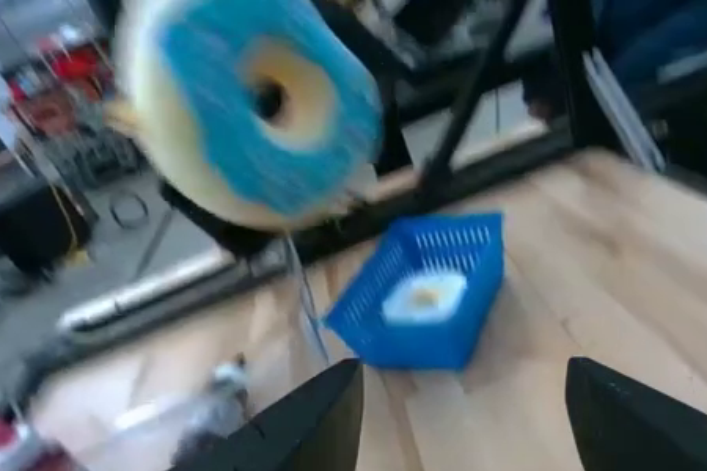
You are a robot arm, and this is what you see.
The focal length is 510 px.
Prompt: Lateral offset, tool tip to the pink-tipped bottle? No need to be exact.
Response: The lateral move that lines the hand up with the pink-tipped bottle is 25 centimetres left.

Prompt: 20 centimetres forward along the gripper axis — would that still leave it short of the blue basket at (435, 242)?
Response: Yes.

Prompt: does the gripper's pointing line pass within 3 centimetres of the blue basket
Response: No.

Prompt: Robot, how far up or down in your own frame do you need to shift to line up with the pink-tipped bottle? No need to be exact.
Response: In the eye-in-hand camera, the up/down gap between the gripper's aim and the pink-tipped bottle is 15 centimetres down.

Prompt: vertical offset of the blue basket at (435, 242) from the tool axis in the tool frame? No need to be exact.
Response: The up/down move of the end effector in its own frame that lines it up with the blue basket at (435, 242) is 7 centimetres down.

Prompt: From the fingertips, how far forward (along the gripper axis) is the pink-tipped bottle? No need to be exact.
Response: Projected onto the approach axis, the distance from the fingertips to the pink-tipped bottle comes to 16 centimetres.

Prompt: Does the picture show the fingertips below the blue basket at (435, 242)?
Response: Yes.

